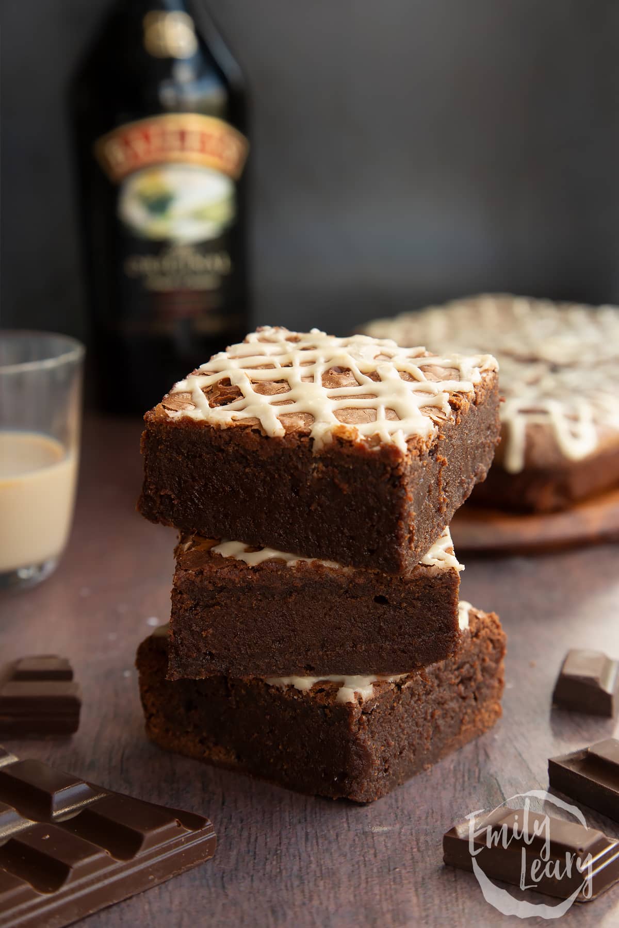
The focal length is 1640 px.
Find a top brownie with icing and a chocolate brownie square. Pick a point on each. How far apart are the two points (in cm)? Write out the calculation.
Top brownie with icing: at (328, 388), depth: about 33.2 cm
Chocolate brownie square: at (328, 717), depth: about 32.9 cm
Difference in the image plane: about 6.6 cm
Depth difference = 33.2 - 32.9 = 0.3 cm
Distance = sqrt(difference in the image plane^2 + depth difference^2) = sqrt(6.6^2 + 0.3^2) = 6.6 cm
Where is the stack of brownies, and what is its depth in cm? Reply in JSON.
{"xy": [319, 561], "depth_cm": 32.2}
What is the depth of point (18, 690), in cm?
36.1
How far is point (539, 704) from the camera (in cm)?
36.9
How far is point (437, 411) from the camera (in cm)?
32.5
